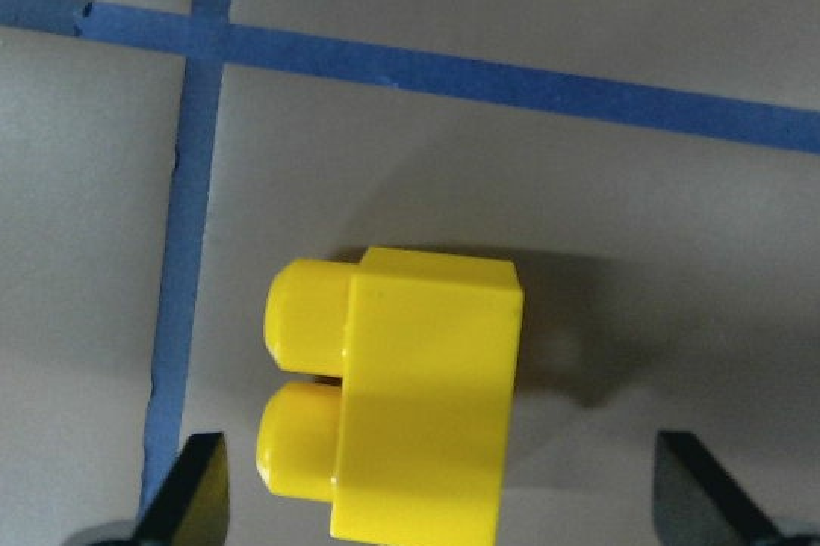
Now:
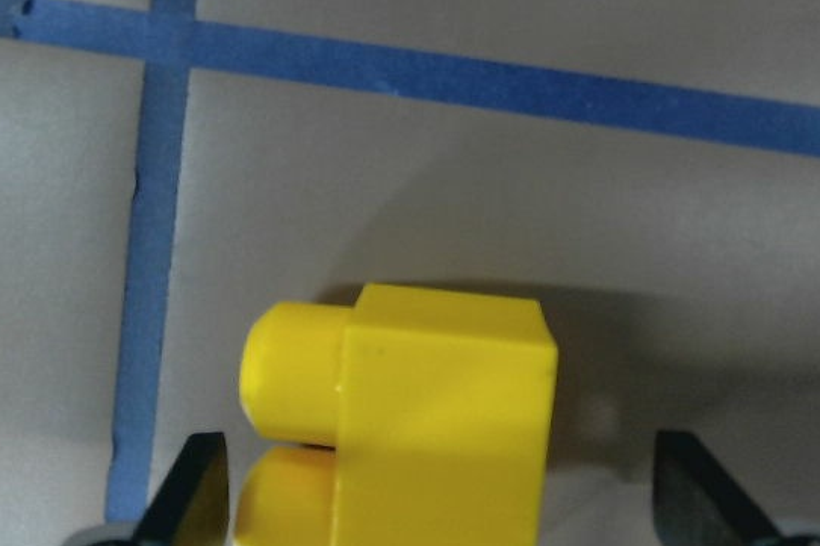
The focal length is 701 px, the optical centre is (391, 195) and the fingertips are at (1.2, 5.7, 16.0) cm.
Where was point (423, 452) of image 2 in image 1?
[414, 380]
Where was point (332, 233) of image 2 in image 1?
[341, 203]
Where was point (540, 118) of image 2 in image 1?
[516, 109]
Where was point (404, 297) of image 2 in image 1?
[401, 256]
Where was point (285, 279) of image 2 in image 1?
[301, 241]
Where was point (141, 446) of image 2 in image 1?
[176, 385]
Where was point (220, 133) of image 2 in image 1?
[248, 119]
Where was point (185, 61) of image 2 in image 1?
[219, 57]
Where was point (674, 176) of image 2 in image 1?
[627, 158]
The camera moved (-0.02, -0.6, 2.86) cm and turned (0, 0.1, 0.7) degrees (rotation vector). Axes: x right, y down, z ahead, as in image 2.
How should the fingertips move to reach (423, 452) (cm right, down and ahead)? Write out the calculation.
Match in image 1: (414, 380)
Lens distortion: small
Corrected for the turn = (414, 380) rotated by (0, -0.1, -0.7) degrees = (415, 380)
Parallax in y = 380 - 452 = -72 px
Pixels from centre = 380 - 195 = 185 px
Depth = (focal length * move down - pixels from centre * move ahead) / parallax = (701 * (-0.6) - 185 * 2.86) / (-72) = (-420.6 - 529.1) / (-72) = -949.7 / (-72) = 13.2 cm
Right of the camera = (x - centre x) * depth / focal length = (423 - 391) * 13.2 / 701 = 0.6 cm
Down from the camera = (y - centre y) * depth / focal length = (452 - 195) * 13.2 / 701 = 4.8 cm
From the fingertips = (right, down, depth) - fingertips = (0.6, 4.8, 13.2) - (1.2, 5.7, 16.0) = (-0.6, -0.9, -2.8) cm
Between the fingers? maybe
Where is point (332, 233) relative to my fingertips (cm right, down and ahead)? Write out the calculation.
Match in image 1: (341, 203)
Lens distortion: small
Corrected for the turn = (341, 203) rotated by (0, -0.1, -0.7) degrees = (340, 204)
Parallax in y = 204 - 233 = -29 px
Pixels from centre = 204 - 195 = 9 px
Depth = (focal length * move down - pixels from centre * move ahead) / parallax = (701 * (-0.6) - 9 * 2.86) / (-29) = (-420.6 - 25.74) / (-29) = -446.34 / (-29) = 15.4 cm
Right of the camera = (x - centre x) * depth / focal length = (332 - 391) * 15.4 / 701 = -1.3 cm
Down from the camera = (y - centre y) * depth / focal length = (233 - 195) * 15.4 / 701 = 0.8 cm
From the fingertips = (right, down, depth) - fingertips = (-1.3, 0.8, 15.4) - (1.2, 5.7, 16.0) = (-2.5, -4.9, -0.6) cm
Between the fingers? no
